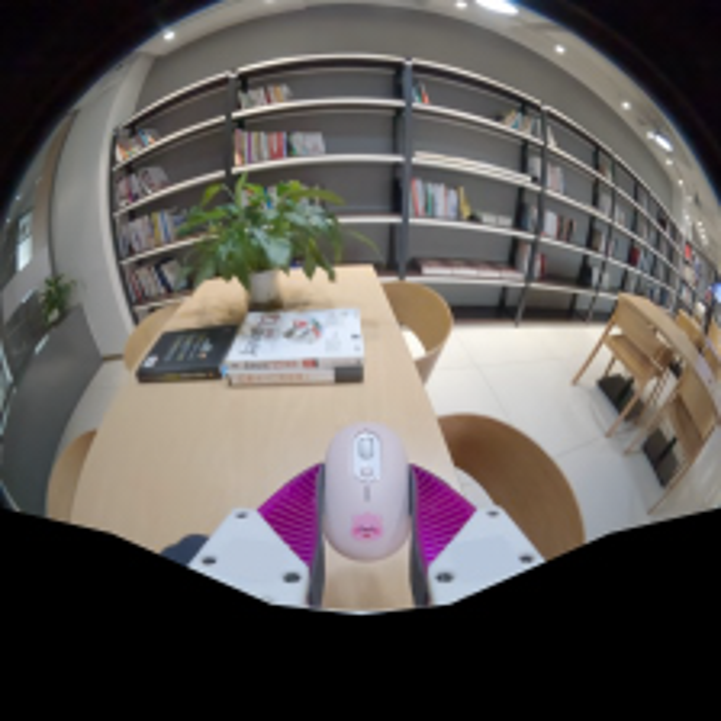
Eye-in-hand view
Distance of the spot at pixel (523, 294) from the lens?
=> About 207.6 cm from the camera.
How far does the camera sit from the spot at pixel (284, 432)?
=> That's 43.2 cm.
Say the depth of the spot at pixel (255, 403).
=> The spot at pixel (255, 403) sits about 48.1 cm away.
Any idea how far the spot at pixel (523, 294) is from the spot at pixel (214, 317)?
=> Somewhere around 229.1 cm.
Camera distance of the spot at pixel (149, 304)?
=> 174.8 cm from the camera.
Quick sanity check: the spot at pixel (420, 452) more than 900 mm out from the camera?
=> nope
